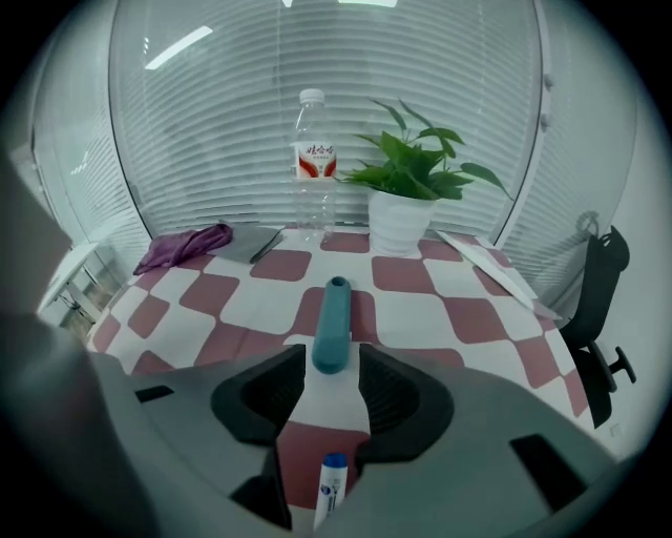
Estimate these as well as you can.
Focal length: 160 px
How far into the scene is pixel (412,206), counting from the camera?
roughly 17.4 centimetres
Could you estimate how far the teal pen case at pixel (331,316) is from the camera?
roughly 14.6 centimetres
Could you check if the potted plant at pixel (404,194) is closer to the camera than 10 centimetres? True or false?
false
